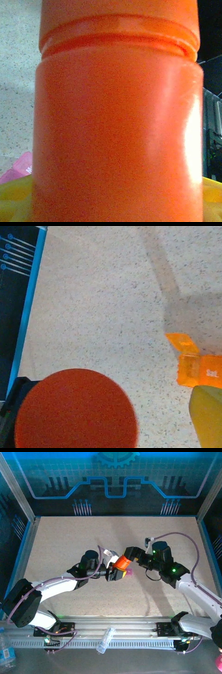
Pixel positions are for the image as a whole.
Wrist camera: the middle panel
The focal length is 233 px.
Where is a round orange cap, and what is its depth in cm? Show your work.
Position in the image: (76, 414)
Opposite edges: (19, 410), (133, 410)
Size in pixels = 133 - 19 = 114 px
Actual size ≈ 4.8 cm
Depth = focal length · actual size / size in pixels = 233 · 4.8 / 114 = 9.8 cm
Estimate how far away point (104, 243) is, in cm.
50.4
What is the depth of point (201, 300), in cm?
30.6
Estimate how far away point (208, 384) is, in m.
0.252
